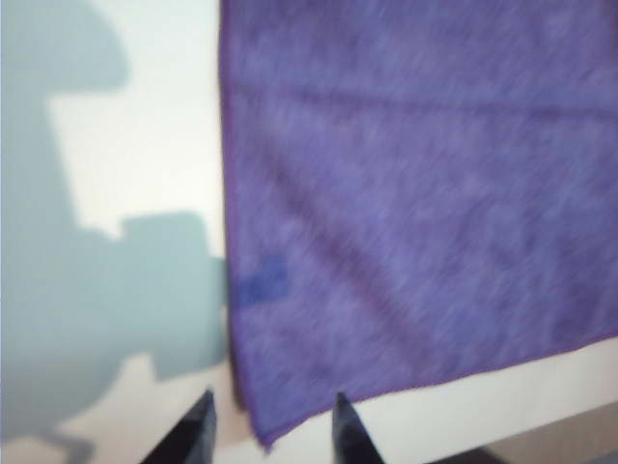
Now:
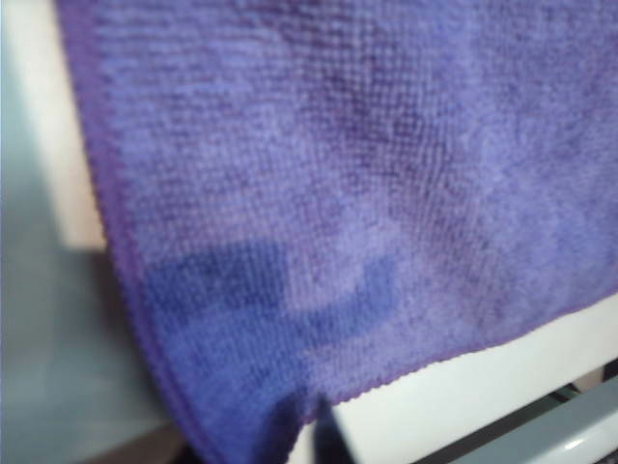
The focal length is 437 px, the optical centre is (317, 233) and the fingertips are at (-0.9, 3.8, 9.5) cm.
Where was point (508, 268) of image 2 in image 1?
[421, 331]
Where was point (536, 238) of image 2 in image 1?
[438, 314]
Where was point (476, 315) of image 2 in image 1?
[411, 361]
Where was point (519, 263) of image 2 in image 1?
[427, 328]
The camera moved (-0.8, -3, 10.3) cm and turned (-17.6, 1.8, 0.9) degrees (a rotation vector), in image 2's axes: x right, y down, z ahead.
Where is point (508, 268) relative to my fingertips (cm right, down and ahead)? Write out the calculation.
Same point in image 1: (421, 331)
Lens distortion: small
With the camera's turn undone = (421, 331) rotated by (17.6, -1.8, -0.9) degrees = (405, 193)
Shift in x = 405 − 508 = -103 px
Pixels from centre = 405 − 317 = 88 px
Depth = (focal length × move right − pixels from centre × move ahead) ÷ shift = (437 × (-0.8) − 88 × 10.3) ÷ (-103) = (-349.6 − 906.4) ÷ (-103) = -1256 ÷ (-103) = 12.2 cm
Right of the camera = (x − centre x) × depth ÷ focal length = (508 − 317) × 12.2 ÷ 437 = 5.3 cm
Down from the camera = (y − centre y) × depth ÷ focal length = (268 − 233) × 12.2 ÷ 437 = 1.0 cm
Offset = (right, down, depth) − fingertips = (5.3, 1.0, 12.2) − (-0.9, 3.8, 9.5) = (6.2, -2.8, 2.7) cm
Would closing now pinch that exact spot? no
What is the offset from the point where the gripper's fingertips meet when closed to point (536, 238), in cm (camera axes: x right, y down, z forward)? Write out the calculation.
Same point in image 1: (438, 314)
Lens distortion: small
With the camera's turn undone = (438, 314) rotated by (17.6, -1.8, -0.9) degrees = (422, 177)
Shift in x = 422 − 536 = -114 px
Pixels from centre = 422 − 317 = 105 px
Depth = (focal length × move right − pixels from centre × move ahead) ÷ shift = (437 × (-0.8) − 105 × 10.3) ÷ (-114) = (-349.6 − 1081.5) ÷ (-114) = -1431.1 ÷ (-114) = 12.6 cm
Right of the camera = (x − centre x) × depth ÷ focal length = (536 − 317) × 12.6 ÷ 437 = 6.3 cm
Down from the camera = (y − centre y) × depth ÷ focal length = (238 − 233) × 12.6 ÷ 437 = 0.1 cm
Offset = (right, down, depth) − fingertips = (6.3, 0.1, 12.6) − (-0.9, 3.8, 9.5) = (7.2, -3.7, 3.1) cm
Would closing now pinch that exact spot? no
